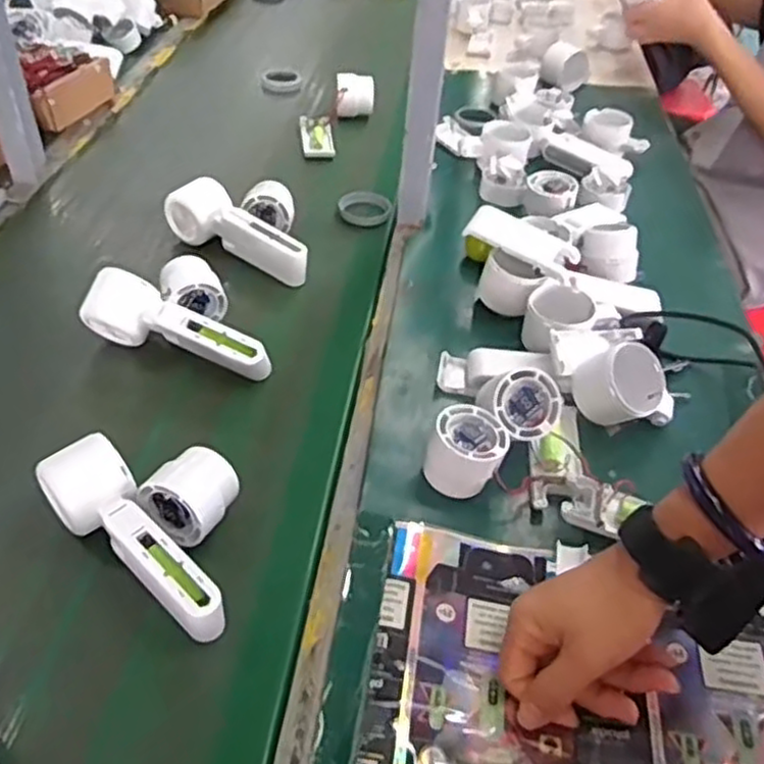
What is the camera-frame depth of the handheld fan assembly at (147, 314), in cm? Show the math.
Edges: (88, 289), (267, 379)
True size across the view ≈ 17.7 cm
Size in pixels = √((267 − 88)² + (379 − 289)²) = 200 px
Focal length ≈ 730 px
Distance from the camera = focal length × true size / size in pixels = 730 × 17.7 / 200 = 64.6 cm
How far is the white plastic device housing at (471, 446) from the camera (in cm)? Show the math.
Edges: (484, 410), (441, 495)
True size across the view ≈ 7.0 cm
Size in pixels = √((484 − 441)² + (495 − 410)²) = 95 px
Distance from the camera = focal length × true size / size in pixels = 730 × 7.0 / 95 = 53.8 cm
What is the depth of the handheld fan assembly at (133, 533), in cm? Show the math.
Edges: (37, 464), (224, 629)
True size across the view ≈ 17.0 cm
Size in pixels = √((224 − 37)² + (629 − 464)²) = 249 px
Distance from the camera = focal length × true size / size in pixels = 730 × 17.0 / 249 = 49.8 cm
